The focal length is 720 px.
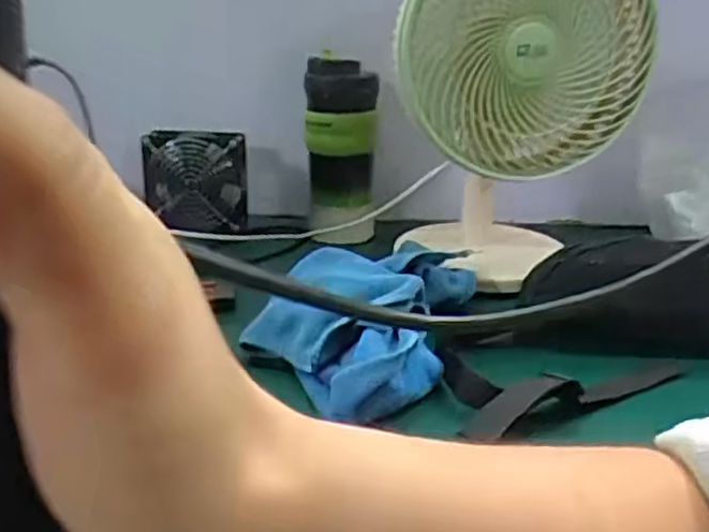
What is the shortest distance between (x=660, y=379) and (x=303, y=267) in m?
0.298

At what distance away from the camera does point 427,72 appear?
0.665 meters

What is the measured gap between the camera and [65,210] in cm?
9.2

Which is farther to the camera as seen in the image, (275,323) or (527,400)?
(275,323)

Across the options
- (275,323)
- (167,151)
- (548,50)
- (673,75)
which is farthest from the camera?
(167,151)

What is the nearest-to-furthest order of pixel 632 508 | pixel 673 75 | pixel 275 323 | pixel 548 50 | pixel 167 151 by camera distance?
1. pixel 632 508
2. pixel 275 323
3. pixel 548 50
4. pixel 673 75
5. pixel 167 151

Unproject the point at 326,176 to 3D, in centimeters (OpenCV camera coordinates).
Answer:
(-3.2, -10.4, 82.8)

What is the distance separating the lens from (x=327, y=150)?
87.3 cm

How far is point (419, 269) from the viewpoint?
2.149 ft

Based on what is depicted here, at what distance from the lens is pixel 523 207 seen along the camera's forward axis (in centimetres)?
89.8

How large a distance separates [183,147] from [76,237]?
0.826m

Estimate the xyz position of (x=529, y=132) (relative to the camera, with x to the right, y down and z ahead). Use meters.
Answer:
(0.164, -0.125, 0.669)

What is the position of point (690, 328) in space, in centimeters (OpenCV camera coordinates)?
(28.0, 5.2, 59.8)

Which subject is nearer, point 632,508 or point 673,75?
point 632,508

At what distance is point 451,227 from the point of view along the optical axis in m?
0.859

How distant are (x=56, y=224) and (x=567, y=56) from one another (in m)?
0.619

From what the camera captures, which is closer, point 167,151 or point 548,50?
point 548,50

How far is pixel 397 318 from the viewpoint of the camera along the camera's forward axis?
27.1 cm

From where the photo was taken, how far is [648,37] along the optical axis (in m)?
0.637

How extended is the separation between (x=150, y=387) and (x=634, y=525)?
0.556 ft

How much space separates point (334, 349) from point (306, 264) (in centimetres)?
10.7

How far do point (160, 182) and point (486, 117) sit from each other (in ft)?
1.422

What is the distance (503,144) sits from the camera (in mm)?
676
